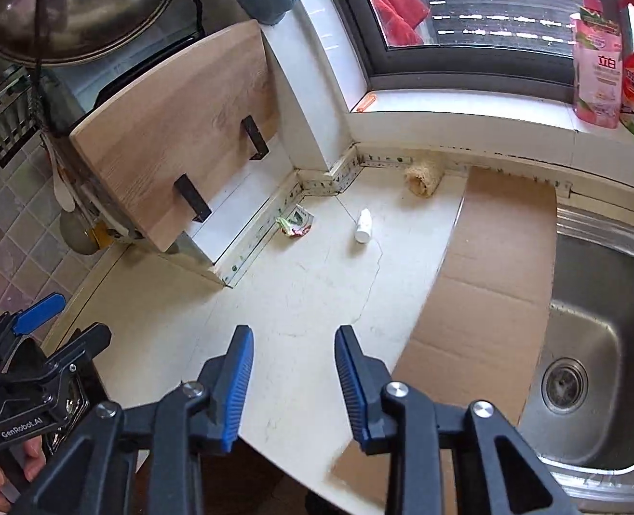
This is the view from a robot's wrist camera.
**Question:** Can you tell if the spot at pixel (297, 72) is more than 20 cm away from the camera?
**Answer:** yep

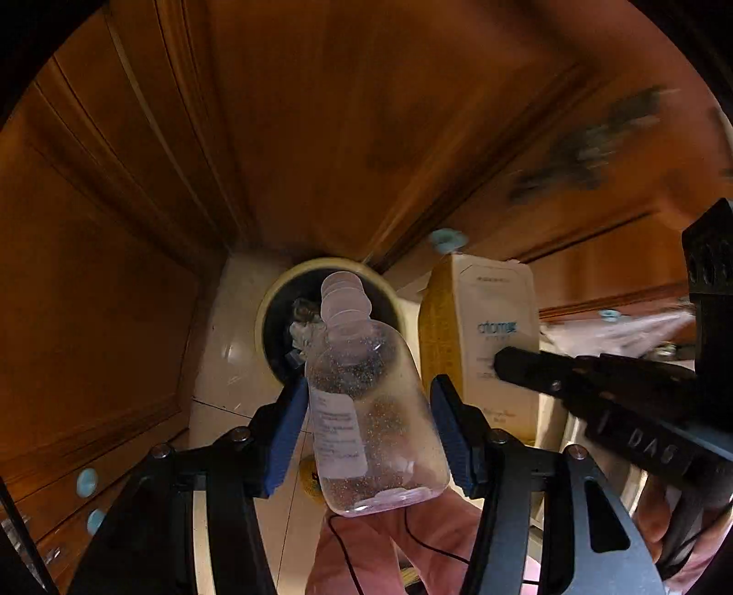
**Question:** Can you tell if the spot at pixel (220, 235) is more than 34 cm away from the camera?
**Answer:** yep

